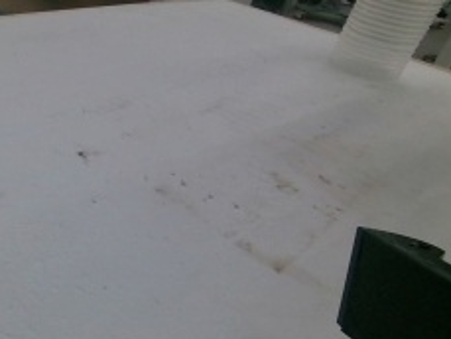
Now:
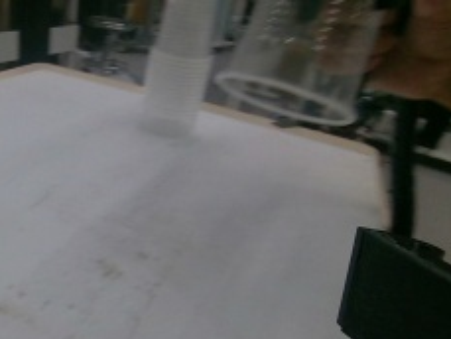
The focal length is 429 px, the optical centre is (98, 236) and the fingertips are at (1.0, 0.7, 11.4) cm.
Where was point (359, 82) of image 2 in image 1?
out of view
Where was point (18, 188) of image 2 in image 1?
[189, 94]
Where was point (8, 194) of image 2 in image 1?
[178, 97]
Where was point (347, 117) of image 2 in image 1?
out of view
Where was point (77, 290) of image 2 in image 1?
[245, 194]
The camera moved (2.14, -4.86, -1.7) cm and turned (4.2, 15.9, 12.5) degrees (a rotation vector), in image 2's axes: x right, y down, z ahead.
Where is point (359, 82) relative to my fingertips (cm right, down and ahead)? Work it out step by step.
Match in image 1: out of view, so can't triangulate
Depth ≈ 19.8 cm
Right of the camera ≈ 12.2 cm
Down from the camera ≈ -7.2 cm
Offset = (right, down, depth) − fingertips = (12.2, -7.2, 19.8) − (1.0, 0.7, 11.4) = (11.2, -7.9, 8.4) cm
Between the fingers? no
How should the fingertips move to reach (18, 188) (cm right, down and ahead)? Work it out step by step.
Match in image 1: (189, 94)
Lens distortion: small
With the camera's turn undone = (189, 94) rotated by (-4.2, -15.9, -12.5) degrees = (40, 126)
Parallax in y = 126 − 188 = -62 px
Pixels from centre = 126 − 236 = -110 px
Depth = (focal length × move down − pixels from centre × move ahead) ÷ parallax = (429 × (-4.86) − (-110) × (-1.7)) ÷ (-62) = (-2084.94 − 187) ÷ (-62) = -2271.94 ÷ (-62) = 36.6 cm
Right of the camera = (x − centre x) × depth ÷ focal length = (18 − 98) × 36.6 ÷ 429 = -6.8 cm
Down from the camera = (y − centre y) × depth ÷ focal length = (188 − 236) × 36.6 ÷ 429 = -4.1 cm
Offset = (right, down, depth) − fingertips = (-6.8, -4.1, 36.6) − (1.0, 0.7, 11.4) = (-7.8, -4.8, 25.2) cm
Between the fingers? no
